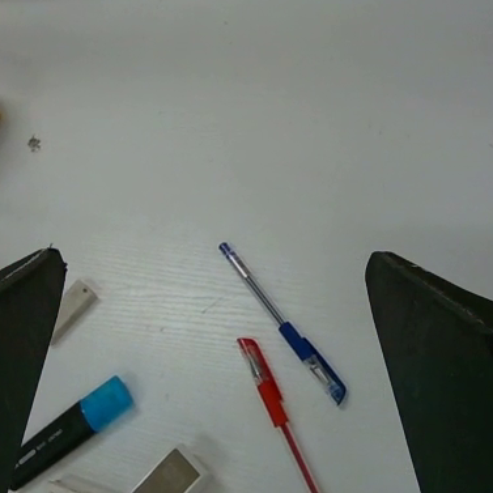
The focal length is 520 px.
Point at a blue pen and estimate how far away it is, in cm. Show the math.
Position in the image: (310, 356)
Opposite edges: (219, 245), (343, 397)
Apparent span = sqrt((343 - 219)**2 + (397 - 245)**2) = 196 px
Physical span ~ 14.6 cm
Distance = focal length * physical span / apparent span = 520 * 14.6 / 196 = 38.7 cm
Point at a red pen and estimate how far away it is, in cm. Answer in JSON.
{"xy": [266, 385], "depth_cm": 35.5}
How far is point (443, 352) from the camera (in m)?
0.098
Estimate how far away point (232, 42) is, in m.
0.540
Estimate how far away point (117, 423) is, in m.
0.375
